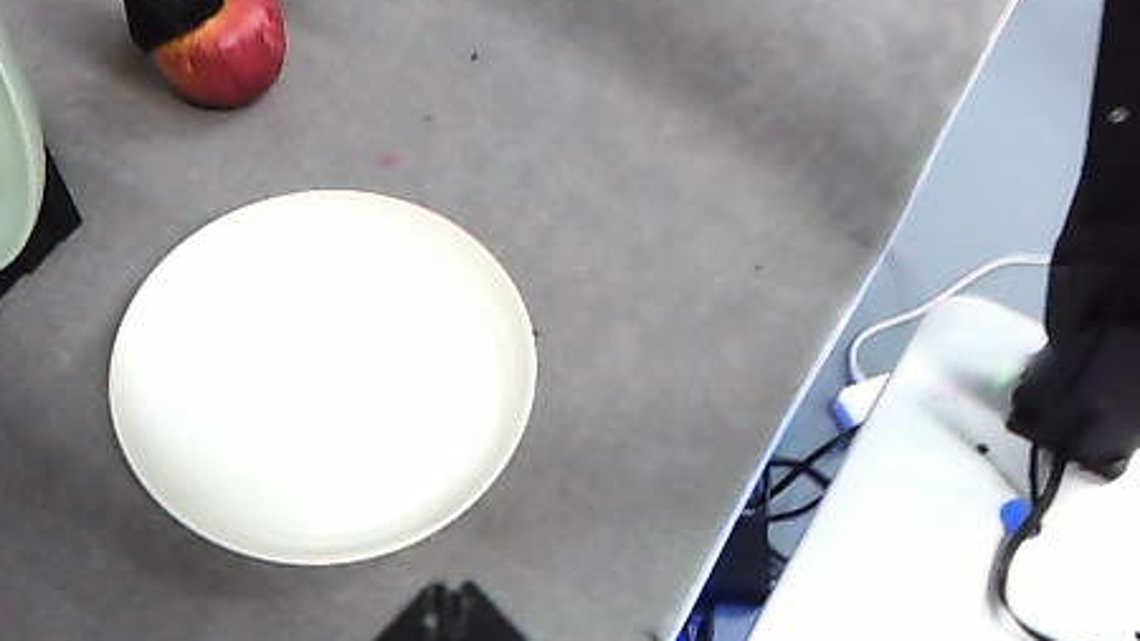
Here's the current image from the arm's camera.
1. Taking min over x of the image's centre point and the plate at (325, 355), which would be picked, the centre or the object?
the object
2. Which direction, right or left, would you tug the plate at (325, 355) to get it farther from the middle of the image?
left
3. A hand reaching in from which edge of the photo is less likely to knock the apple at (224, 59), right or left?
right
